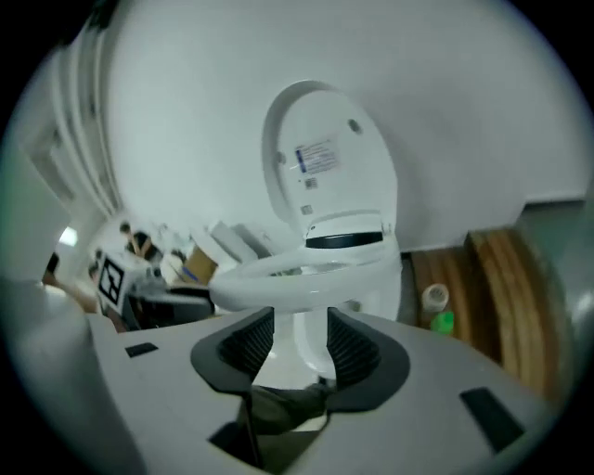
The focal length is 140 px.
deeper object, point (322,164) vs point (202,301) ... point (322,164)
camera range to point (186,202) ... 107 centimeters
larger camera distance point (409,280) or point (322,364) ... point (409,280)
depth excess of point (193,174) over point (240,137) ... 26 centimeters
